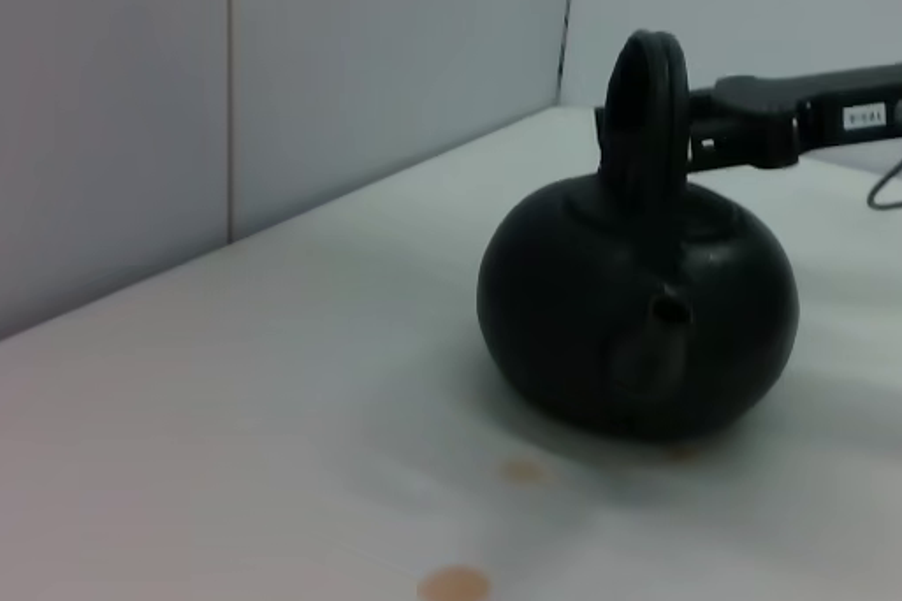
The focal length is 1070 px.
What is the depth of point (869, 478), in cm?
42.2
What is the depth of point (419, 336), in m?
0.50
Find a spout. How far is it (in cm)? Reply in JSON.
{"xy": [647, 357], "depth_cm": 36.0}
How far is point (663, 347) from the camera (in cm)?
35.5
